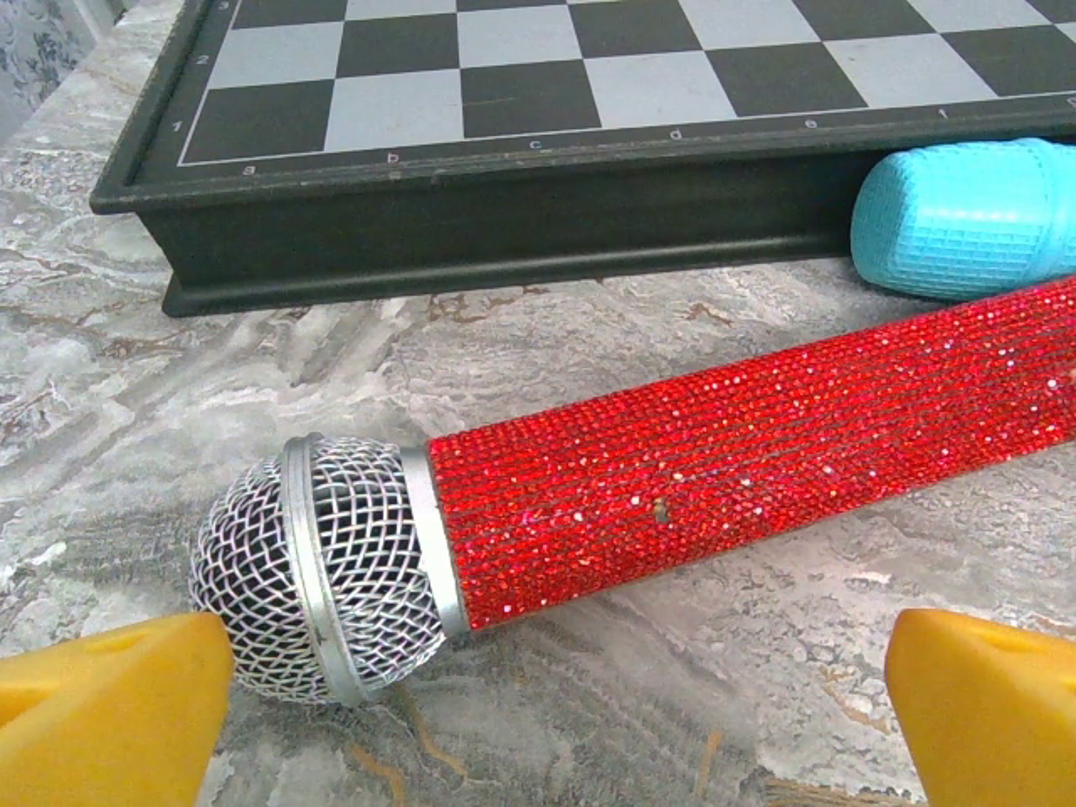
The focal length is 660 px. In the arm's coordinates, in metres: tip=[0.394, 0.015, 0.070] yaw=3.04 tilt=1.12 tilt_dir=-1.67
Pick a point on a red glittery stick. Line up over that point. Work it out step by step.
Red glittery stick: pixel (589, 496)
Spot straight below the gripper: (557, 736)
Offset right in the picture ~ 0.006 m
Offset up in the picture ~ 0.033 m
Picture right, in the arm's axes = (cos(yaw), sin(yaw)) = (cos(3.04), sin(3.04)) = (-0.995, 0.101)
Picture up, in the arm's axes = (-sin(yaw), cos(yaw)) = (-0.101, -0.995)
Move = offset right * picture right + offset up * picture up = 0.006 * (-0.995, 0.101) + 0.033 * (-0.101, -0.995) = (-0.009, -0.032) m
New position = tip + move = (0.394, 0.015) + (-0.009, -0.032) = (0.385, -0.017) m
Distance to move = sqrt((-0.009)**2 + (-0.032)**2) = 0.033 m
Already lined up (within 0.02 m)? 0.033 >= 0.02, so no
